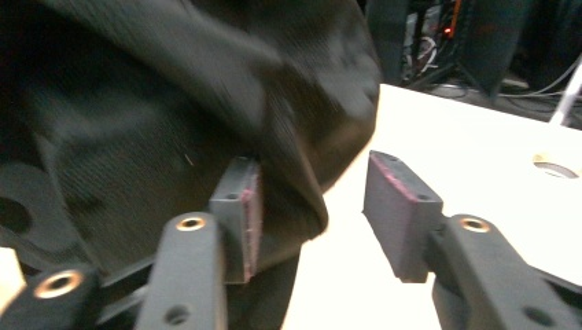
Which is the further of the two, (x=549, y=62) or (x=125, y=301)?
(x=549, y=62)

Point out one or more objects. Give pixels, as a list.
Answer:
- bag (137, 117)

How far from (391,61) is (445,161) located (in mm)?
1081

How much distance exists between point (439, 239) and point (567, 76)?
1.866m

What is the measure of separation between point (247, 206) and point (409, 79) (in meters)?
1.617

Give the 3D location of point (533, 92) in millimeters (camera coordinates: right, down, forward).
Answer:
(1250, -370, 1525)

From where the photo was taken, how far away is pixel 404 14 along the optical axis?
3.858 feet

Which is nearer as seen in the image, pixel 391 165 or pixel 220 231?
pixel 220 231

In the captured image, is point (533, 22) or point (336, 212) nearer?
point (336, 212)

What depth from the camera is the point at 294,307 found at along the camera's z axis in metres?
0.236

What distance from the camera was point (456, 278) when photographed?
0.205 ft

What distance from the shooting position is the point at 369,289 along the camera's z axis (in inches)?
9.41

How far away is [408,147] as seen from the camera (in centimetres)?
37.8

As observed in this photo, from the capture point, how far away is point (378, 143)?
1.287ft

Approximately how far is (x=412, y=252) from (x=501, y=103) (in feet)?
6.052

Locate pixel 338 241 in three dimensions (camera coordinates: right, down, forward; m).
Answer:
(0.045, 0.071, 0.278)

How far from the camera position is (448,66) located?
163.2 centimetres

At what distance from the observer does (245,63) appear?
0.322 feet
